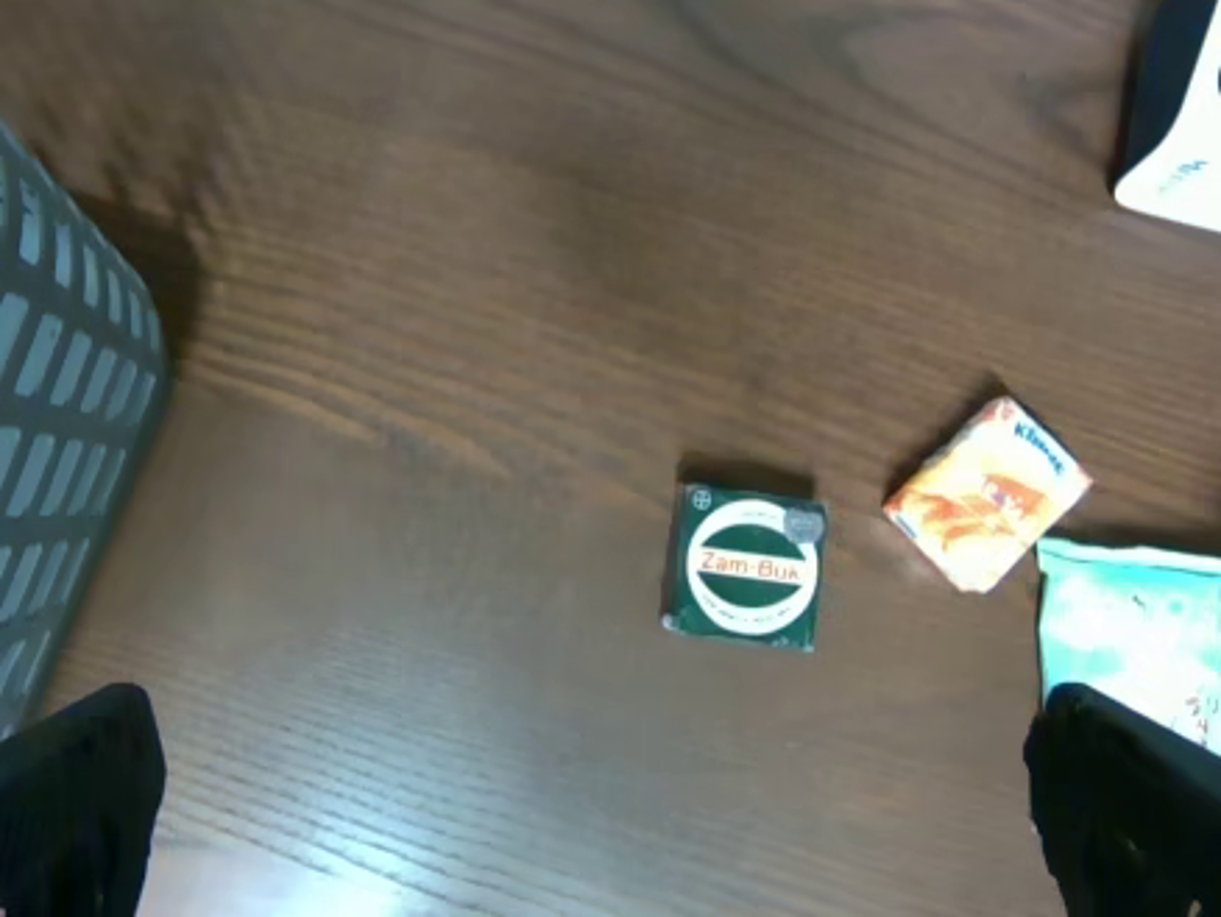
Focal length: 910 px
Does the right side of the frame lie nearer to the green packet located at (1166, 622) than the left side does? yes
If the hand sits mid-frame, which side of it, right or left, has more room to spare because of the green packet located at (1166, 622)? left
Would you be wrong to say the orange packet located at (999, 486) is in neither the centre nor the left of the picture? no
